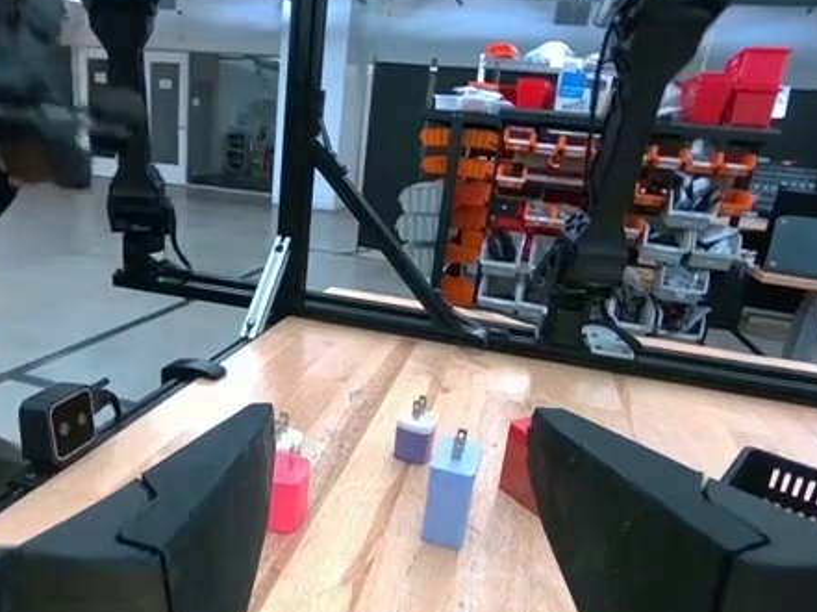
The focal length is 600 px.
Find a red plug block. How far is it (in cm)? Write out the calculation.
Pixel: (512, 488)
Edges: (513, 422), (519, 504)
Size in pixels = sqrt((519 - 513)^2 + (504 - 422)^2) = 82 px
Physical size ≈ 6.0 cm
Distance from the camera = focal length * physical size / size in pixels = 600 * 6.0 / 82 = 43.9 cm
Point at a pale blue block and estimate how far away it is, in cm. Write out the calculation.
Pixel: (451, 471)
Edges: (428, 489), (471, 497)
Size in pixels = sqrt((471 - 428)^2 + (497 - 489)^2) = 44 px
Physical size ≈ 2.7 cm
Distance from the camera = focal length * physical size / size in pixels = 600 * 2.7 / 44 = 36.8 cm
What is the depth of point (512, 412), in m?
0.592
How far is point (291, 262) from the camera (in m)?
0.793
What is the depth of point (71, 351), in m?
2.488
